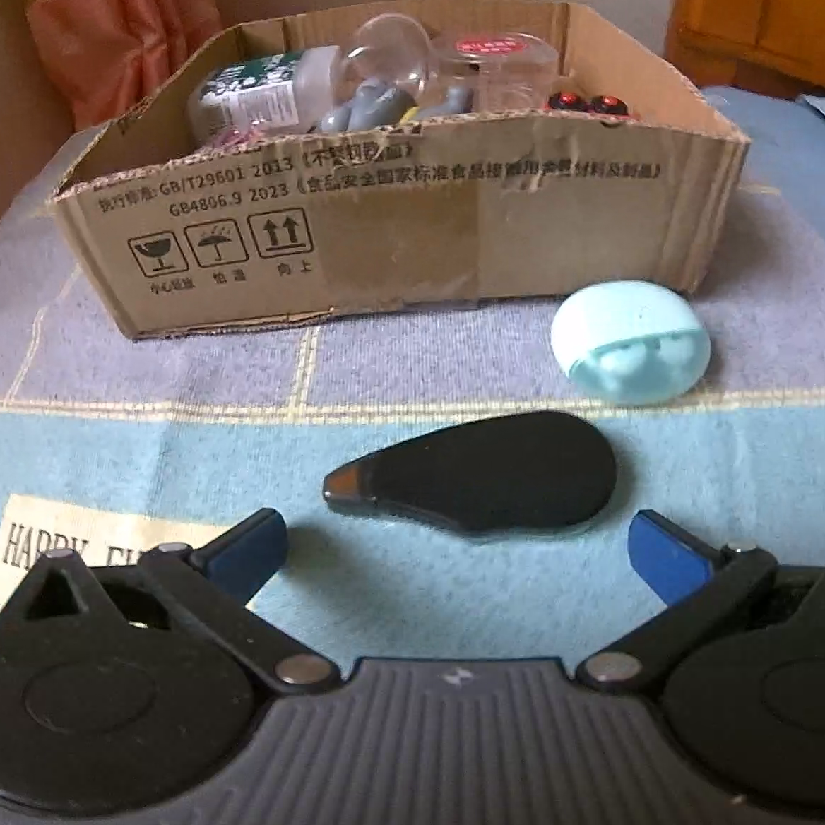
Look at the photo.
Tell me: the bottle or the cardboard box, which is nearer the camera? The cardboard box.
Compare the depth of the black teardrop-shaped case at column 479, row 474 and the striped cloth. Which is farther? The striped cloth.
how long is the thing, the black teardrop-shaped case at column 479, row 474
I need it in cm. 8.8 centimeters.
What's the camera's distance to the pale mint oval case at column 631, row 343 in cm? 16.9 centimeters.
